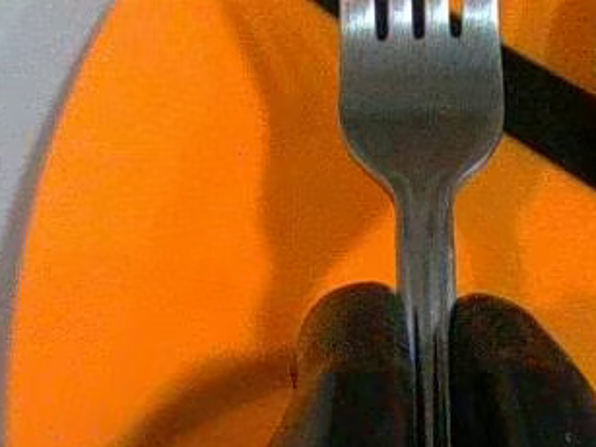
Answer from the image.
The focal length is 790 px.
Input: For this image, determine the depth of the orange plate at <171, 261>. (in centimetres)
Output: 12.2 centimetres.
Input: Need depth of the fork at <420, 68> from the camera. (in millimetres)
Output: 125 millimetres.
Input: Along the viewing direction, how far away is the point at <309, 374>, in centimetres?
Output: 7.8 centimetres.
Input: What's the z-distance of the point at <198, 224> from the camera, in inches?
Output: 4.9 inches.
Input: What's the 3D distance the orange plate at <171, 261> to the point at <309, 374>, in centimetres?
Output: 4.9 centimetres.
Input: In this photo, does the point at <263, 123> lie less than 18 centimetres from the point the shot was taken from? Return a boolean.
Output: True
